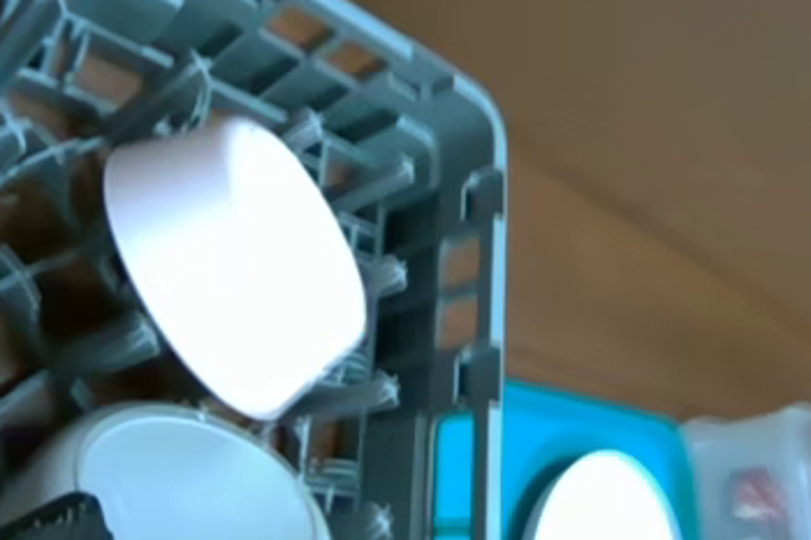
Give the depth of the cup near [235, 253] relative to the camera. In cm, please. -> About 25.1 centimetres.
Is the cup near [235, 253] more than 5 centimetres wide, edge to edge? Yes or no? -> Yes
